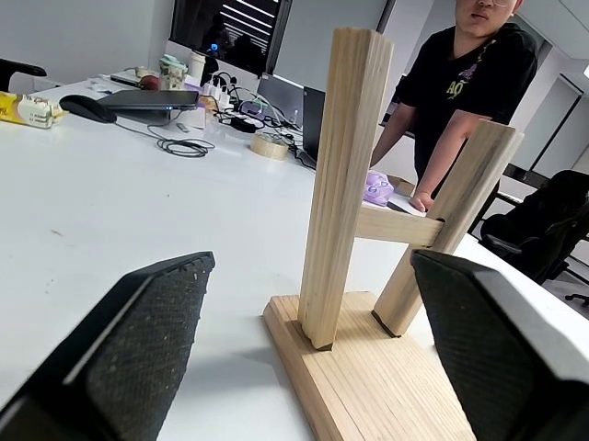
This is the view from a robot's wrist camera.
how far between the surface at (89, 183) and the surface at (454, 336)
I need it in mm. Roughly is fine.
442 mm
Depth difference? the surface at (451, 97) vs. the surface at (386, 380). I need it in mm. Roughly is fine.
699 mm
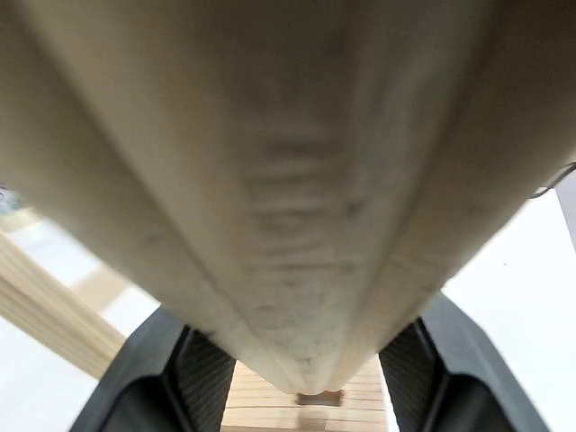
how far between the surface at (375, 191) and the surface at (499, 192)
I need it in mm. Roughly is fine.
18 mm
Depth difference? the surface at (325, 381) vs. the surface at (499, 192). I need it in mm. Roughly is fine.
43 mm
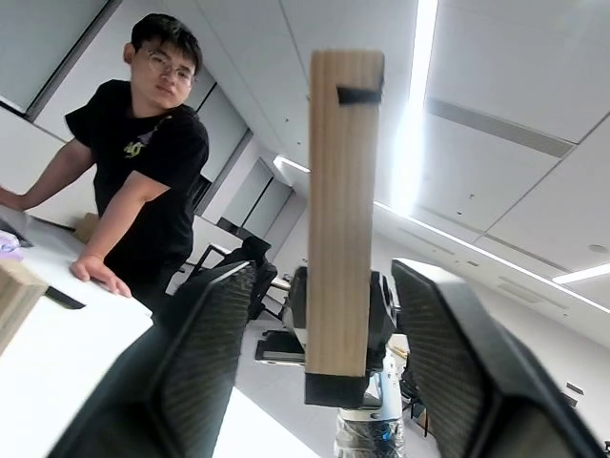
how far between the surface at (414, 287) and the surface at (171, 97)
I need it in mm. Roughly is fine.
1023 mm
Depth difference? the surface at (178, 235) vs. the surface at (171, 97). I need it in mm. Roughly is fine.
273 mm
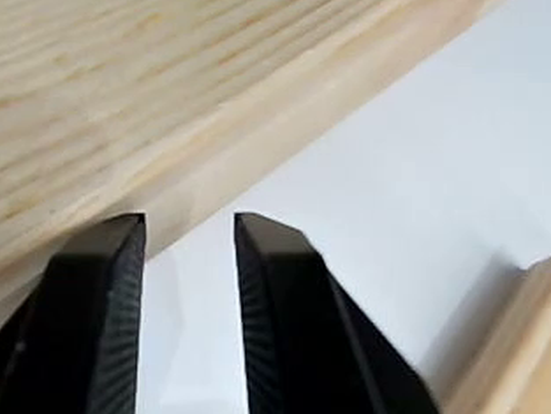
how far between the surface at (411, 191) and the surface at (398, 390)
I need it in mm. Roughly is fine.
103 mm
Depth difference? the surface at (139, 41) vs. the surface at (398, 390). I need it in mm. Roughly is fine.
46 mm
